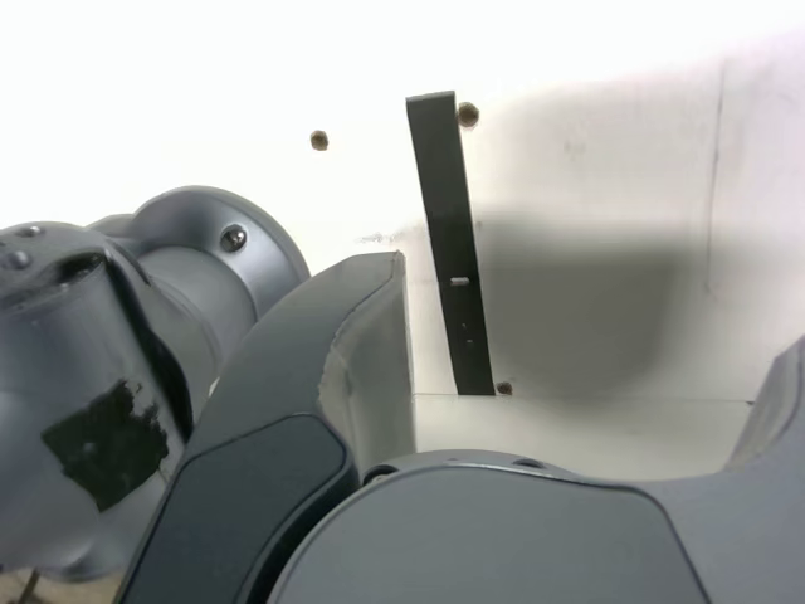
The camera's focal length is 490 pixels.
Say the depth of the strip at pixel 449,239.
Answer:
Estimated at 22.0 cm.
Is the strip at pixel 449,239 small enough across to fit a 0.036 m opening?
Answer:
yes
